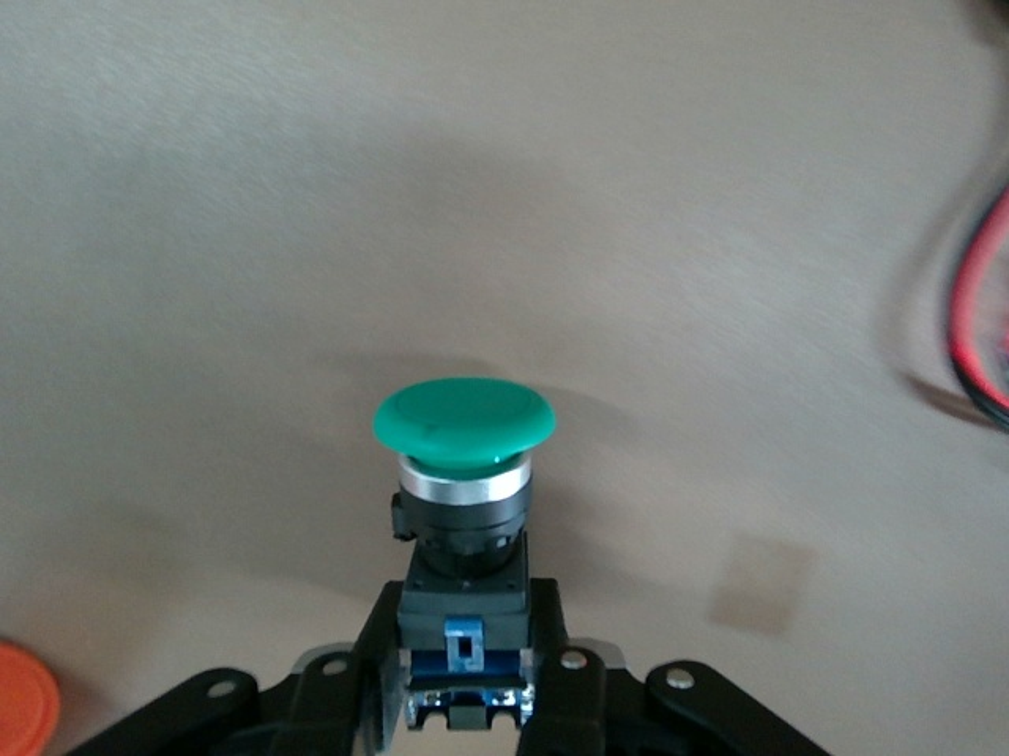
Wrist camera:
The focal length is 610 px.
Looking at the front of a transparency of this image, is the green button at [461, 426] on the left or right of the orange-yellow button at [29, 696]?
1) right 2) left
1) right
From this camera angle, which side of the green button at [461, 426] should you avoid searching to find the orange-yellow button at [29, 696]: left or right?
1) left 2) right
2) right
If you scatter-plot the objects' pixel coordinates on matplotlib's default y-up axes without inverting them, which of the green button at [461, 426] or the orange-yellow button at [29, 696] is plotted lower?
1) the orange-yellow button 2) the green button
2) the green button
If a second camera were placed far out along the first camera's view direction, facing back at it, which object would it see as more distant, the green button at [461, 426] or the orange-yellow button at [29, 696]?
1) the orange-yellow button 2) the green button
2) the green button
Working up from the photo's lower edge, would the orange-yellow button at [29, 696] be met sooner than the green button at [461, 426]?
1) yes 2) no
1) yes
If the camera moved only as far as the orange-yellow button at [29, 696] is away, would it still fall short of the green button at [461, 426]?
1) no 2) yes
1) no
